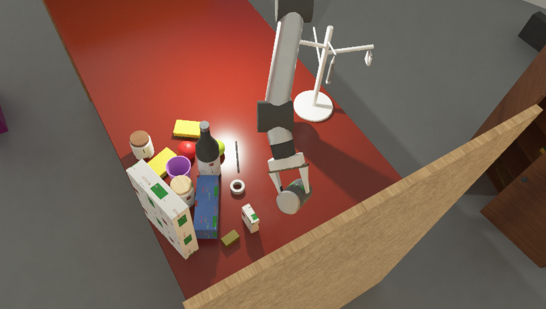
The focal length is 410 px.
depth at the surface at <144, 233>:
7 feet
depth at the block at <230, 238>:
4 feet
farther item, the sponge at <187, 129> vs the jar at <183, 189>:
the sponge
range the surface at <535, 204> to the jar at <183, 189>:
6 feet
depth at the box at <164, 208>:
3 feet
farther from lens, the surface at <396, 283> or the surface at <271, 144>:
the surface at <396, 283>
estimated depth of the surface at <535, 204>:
7 feet
